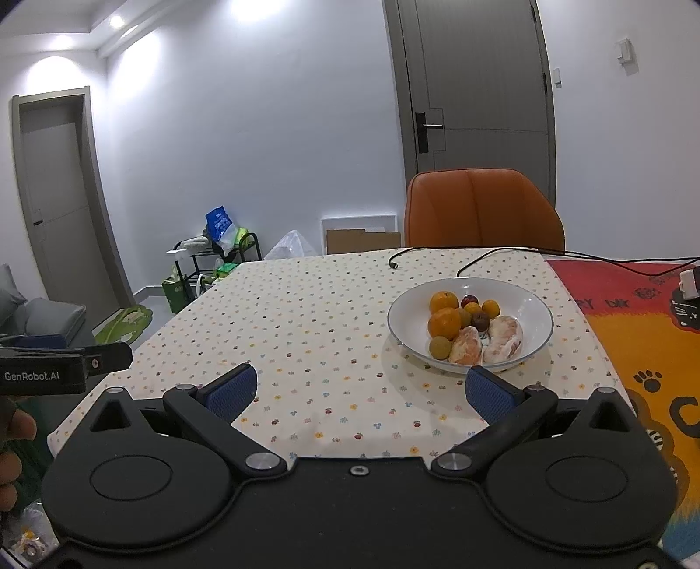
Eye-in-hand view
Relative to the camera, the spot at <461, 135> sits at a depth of 63.3 in.
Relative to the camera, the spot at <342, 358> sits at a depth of 15.7 in.
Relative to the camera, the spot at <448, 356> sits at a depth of 14.2 in.
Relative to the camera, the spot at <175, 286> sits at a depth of 84.2 in.
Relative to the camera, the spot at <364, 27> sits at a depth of 55.9 in.
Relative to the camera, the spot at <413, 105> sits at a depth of 62.4 in.
